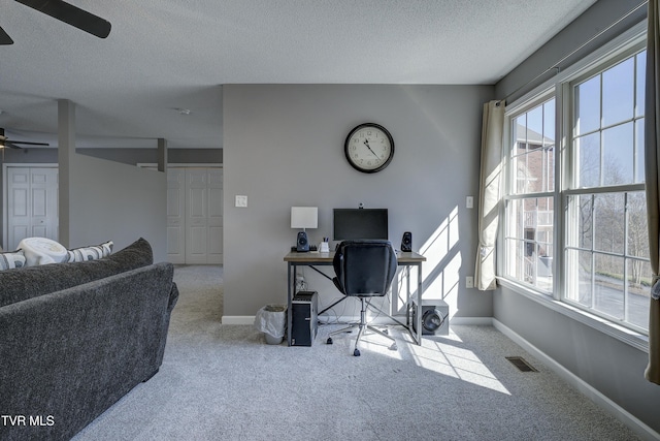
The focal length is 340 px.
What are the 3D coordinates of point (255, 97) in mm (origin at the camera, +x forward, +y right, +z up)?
(3438, -762, 1251)

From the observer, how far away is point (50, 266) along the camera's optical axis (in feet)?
5.42

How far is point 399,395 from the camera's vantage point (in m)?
2.10

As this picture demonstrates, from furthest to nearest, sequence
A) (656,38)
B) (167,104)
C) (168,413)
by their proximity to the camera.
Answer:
(167,104) → (168,413) → (656,38)

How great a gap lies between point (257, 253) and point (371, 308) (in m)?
1.31

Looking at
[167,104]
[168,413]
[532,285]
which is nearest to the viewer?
[168,413]

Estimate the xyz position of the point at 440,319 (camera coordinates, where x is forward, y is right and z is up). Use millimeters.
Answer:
(3105, 1021, -912)

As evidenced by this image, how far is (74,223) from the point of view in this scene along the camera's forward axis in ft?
13.5

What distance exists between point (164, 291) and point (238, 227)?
1.30 metres

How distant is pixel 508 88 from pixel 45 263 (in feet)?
12.3

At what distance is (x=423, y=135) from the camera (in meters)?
3.44

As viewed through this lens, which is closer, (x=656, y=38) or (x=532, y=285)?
(x=656, y=38)

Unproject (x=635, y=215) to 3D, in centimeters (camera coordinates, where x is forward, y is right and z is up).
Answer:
(187, 170, 3)

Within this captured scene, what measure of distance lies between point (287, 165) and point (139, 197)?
3354mm

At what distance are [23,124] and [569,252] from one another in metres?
7.15

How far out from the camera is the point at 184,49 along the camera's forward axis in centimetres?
270

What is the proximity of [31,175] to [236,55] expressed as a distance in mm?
6555

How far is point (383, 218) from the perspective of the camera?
129 inches

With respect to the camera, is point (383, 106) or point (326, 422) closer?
point (326, 422)

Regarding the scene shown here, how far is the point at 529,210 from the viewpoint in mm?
2924

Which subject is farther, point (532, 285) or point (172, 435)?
point (532, 285)

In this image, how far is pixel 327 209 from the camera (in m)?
3.46

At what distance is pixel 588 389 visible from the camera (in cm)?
207
